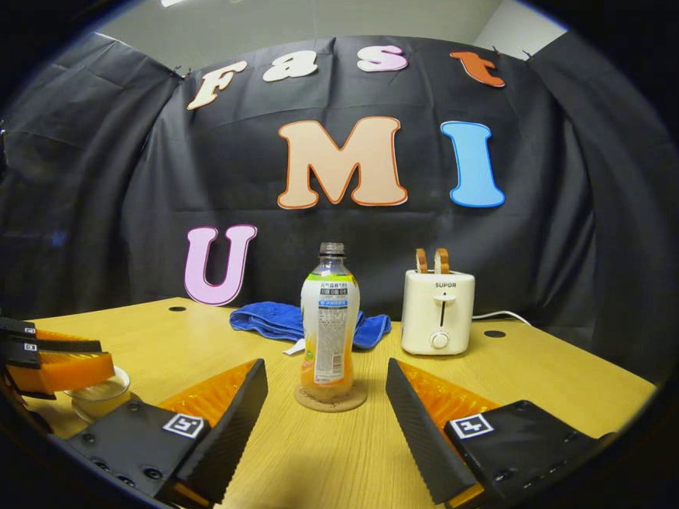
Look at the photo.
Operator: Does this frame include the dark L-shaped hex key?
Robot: no
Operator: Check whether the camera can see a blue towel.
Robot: yes
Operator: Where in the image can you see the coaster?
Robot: (330, 397)
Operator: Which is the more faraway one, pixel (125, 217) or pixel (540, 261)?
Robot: pixel (125, 217)
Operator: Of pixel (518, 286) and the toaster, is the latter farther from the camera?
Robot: no
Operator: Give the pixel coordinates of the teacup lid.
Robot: not in view
